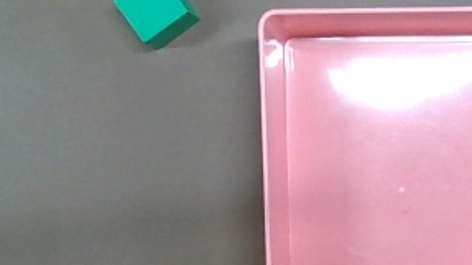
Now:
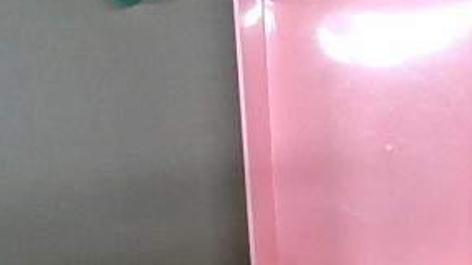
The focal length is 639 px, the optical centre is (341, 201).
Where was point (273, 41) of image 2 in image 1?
[293, 86]
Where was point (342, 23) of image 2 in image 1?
[360, 70]
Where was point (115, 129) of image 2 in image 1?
[137, 166]
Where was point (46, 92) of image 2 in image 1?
[72, 129]
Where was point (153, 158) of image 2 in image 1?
[173, 195]
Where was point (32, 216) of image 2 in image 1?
[51, 249]
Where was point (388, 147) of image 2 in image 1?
[402, 189]
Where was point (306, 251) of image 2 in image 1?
out of view
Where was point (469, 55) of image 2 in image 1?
out of view
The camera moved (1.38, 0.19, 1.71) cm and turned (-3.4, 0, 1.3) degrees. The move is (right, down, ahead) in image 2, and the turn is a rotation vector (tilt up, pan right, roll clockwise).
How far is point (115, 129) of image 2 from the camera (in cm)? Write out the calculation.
Match in image 1: (137, 166)
Lens distortion: small
Corrected for the turn = (137, 166) rotated by (3.4, 0, -1.3) degrees = (135, 132)
Shift in x = 135 - 115 = 20 px
Pixels from centre = 135 - 341 = -206 px
Depth = (focal length × move right - pixels from centre × move ahead) / shift = (639 × 1.38 - (-206) × 1.71) / 20 = (881.82 - (-352.26)) / 20 = 1234.08 / 20 = 61.7 cm
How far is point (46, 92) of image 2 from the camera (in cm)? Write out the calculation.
Match in image 1: (72, 129)
Lens distortion: small
Corrected for the turn = (72, 129) rotated by (3.4, 0, -1.3) degrees = (68, 96)
Shift in x = 68 - 46 = 22 px
Pixels from centre = 68 - 341 = -273 px
Depth = (focal length × move right - pixels from centre × move ahead) / shift = (639 × 1.38 - (-273) × 1.71) / 22 = (881.82 - (-466.83)) / 22 = 1348.65 / 22 = 61.3 cm
